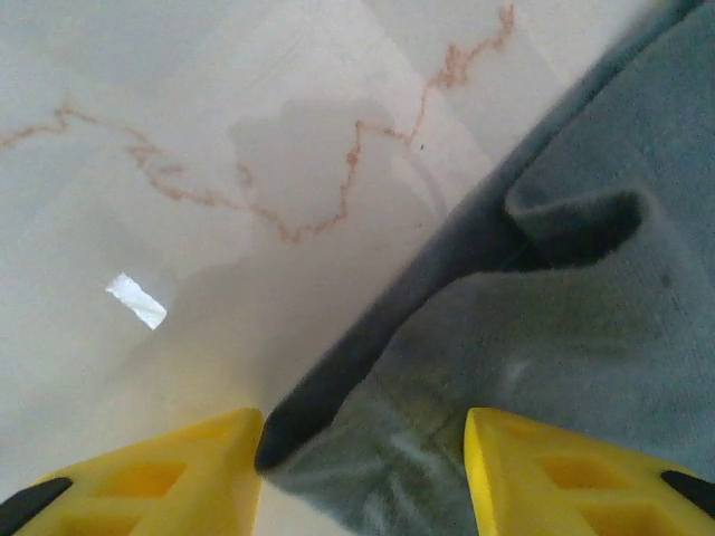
The grey cloth seen at (x=556, y=306), left of the hand or right of it?
right
Along the line the hand is pointing, how far ahead of the fingertips does the grey cloth seen at (x=556, y=306) lie? Measure in centimetres.
0.5
How far vertically does the grey cloth seen at (x=556, y=306) sit from the gripper's forward line, in the gripper's own frame? Measure in centimetres. Count up as positive.
2.8
